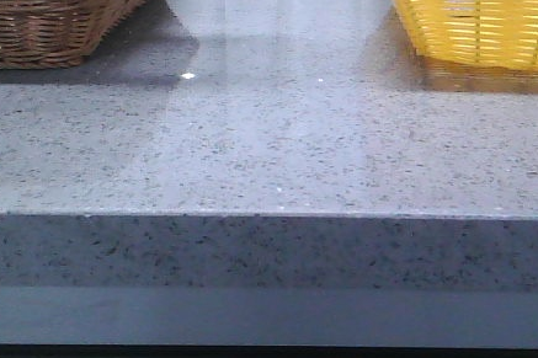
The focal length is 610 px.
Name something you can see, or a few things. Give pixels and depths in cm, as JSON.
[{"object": "yellow plastic woven basket", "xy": [499, 17], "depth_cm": 34.7}]
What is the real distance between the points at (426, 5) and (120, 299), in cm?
22.7
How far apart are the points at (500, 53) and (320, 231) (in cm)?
18.2
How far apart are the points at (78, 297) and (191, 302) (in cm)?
5.5
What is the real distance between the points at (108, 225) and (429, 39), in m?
0.215
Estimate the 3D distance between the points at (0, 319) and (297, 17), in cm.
64.9
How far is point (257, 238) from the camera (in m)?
0.255
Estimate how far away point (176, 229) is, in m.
0.254
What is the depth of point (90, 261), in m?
0.262
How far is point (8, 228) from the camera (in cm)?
25.5
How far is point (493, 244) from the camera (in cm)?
25.4
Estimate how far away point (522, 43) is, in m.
0.357
